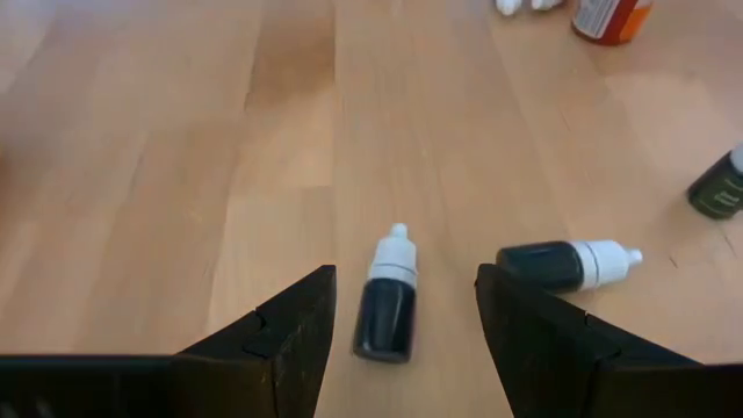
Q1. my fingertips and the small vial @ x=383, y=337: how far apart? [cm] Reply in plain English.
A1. From the end effector fingertips to the small vial @ x=383, y=337 it is 2.1 centimeters.

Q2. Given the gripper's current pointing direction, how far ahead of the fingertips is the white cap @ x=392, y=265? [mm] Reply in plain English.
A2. Ignoring sideways offset, the white cap @ x=392, y=265 is ahead of the fingertips along the approach axis by 16 millimeters.

